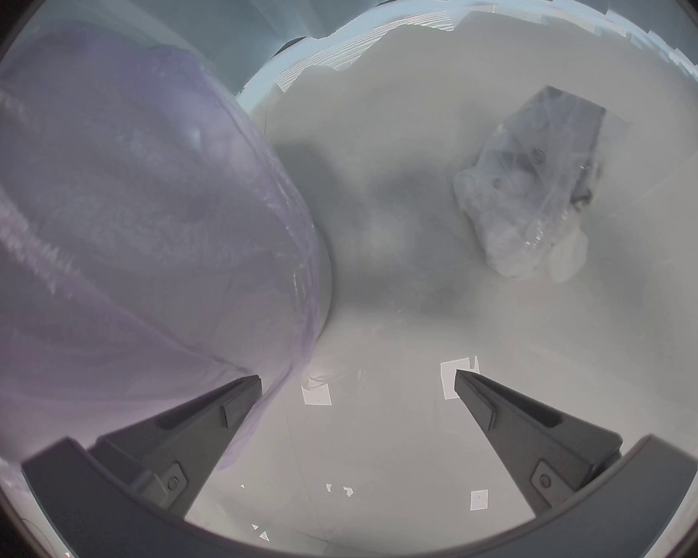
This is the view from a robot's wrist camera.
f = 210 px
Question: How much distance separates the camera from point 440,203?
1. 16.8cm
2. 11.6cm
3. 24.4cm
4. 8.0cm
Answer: 1. 16.8cm

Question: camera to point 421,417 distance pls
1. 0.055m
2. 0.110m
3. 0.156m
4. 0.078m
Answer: 3. 0.156m

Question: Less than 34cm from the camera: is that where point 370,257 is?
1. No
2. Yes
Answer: 2. Yes

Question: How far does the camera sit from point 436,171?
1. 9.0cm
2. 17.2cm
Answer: 2. 17.2cm

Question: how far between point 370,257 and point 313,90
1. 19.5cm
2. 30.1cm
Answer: 2. 30.1cm

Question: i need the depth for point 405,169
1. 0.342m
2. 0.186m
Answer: 2. 0.186m

